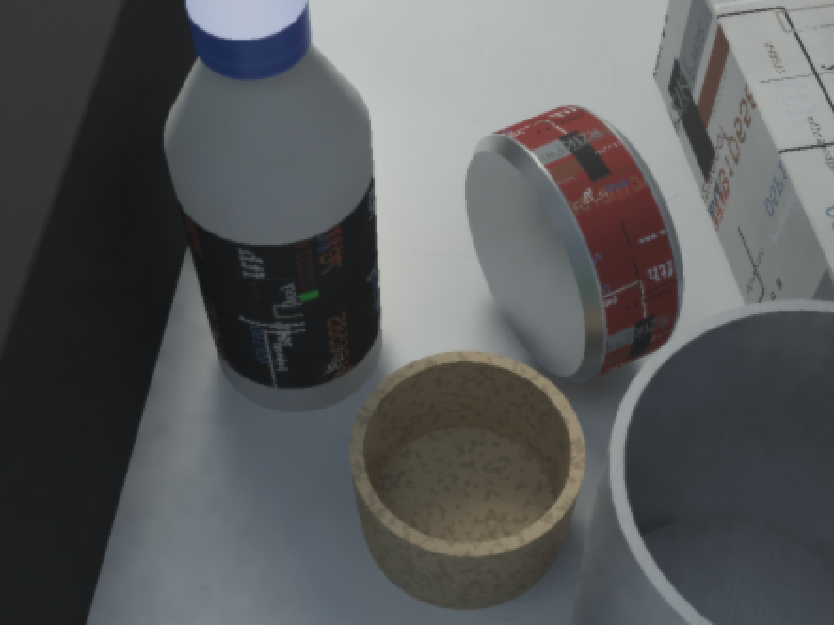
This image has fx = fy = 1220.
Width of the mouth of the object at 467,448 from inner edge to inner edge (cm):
6.1
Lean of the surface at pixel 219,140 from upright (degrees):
28
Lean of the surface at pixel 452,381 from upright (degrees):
1
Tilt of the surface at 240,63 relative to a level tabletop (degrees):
90
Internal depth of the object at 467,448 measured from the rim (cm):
3.8
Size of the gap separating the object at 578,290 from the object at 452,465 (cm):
1.5
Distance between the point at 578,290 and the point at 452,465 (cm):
7.4
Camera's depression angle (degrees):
54
